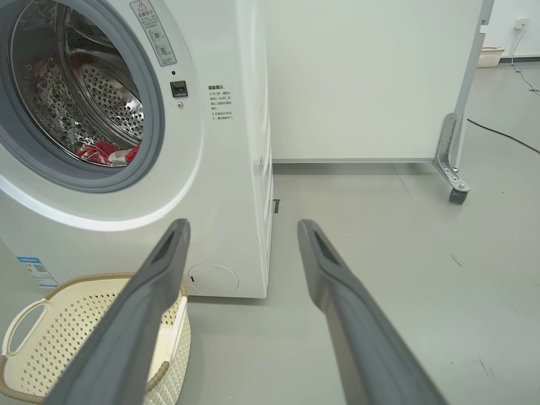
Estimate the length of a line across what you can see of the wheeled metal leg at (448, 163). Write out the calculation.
Actual size ~ 24.0 cm
Edge pixels: (442, 126), (456, 203)
Size in the image = sqrt((456 - 442)**2 + (203 - 126)**2) = 78 px
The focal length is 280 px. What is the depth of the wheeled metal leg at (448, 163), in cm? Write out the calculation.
Distance from the camera = focal length * actual size / size in the image = 280 * 24.0 / 78 = 86.2 cm
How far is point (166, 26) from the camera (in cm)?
32.6
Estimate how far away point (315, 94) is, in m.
0.857
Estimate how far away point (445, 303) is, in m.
0.552
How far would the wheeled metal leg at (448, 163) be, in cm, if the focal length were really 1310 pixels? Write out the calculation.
Distance from the camera = focal length * actual size / size in the image = 1310 * 24.0 / 78 = 403.1 cm
